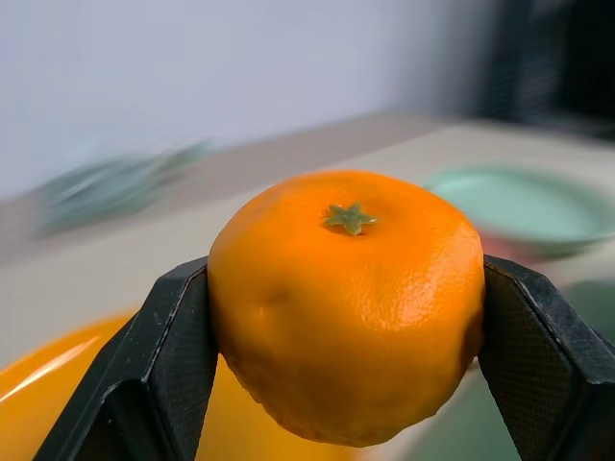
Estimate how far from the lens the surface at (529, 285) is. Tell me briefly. Depth: 7.3 centimeters.
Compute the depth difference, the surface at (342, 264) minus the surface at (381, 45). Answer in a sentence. Depth difference is -76.1 centimeters.
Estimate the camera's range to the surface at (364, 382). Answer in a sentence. That's 6.8 centimeters.
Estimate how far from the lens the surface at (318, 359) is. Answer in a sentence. It's 6.8 centimeters away.
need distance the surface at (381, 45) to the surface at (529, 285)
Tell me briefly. 87.9 centimeters
